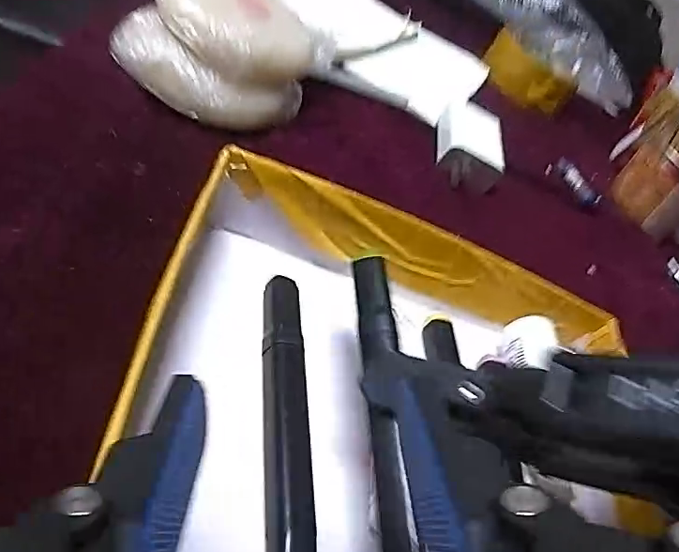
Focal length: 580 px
Estimate the distance between the camera and the spot at pixel x=119, y=191. (in centimetres) Use a full sentence. Judging by eye, the spot at pixel x=119, y=191 is 23.8 cm from the camera.
How far is the spot at pixel x=170, y=202 from me, looking through this camera, in centimetres? Use a full sentence. From the viewpoint of this photo, the spot at pixel x=170, y=202 is 24.9 cm away.
How far from the camera would you say the spot at pixel x=612, y=278 is, in centimetres? Use a full sentence. In this image, the depth of the spot at pixel x=612, y=278 is roughly 41.8 cm.
How much is the distance from the spot at pixel x=656, y=186 to the spot at pixel x=612, y=278, in centimetres? Use a full sentence. The segment joining the spot at pixel x=656, y=186 and the spot at pixel x=612, y=278 has a length of 13.7 cm.
What depth would a depth sensor at the camera report for the spot at pixel x=368, y=492, in centimetres? Use a full sentence. Relative to the camera, the spot at pixel x=368, y=492 sits at a depth of 20.4 cm.
How far would I have to move to get from the spot at pixel x=120, y=186 to the spot at pixel x=170, y=202 in a straight line, in centimetres? Use a full sentence. The 3D distance between the spot at pixel x=120, y=186 and the spot at pixel x=170, y=202 comes to 2.4 cm.
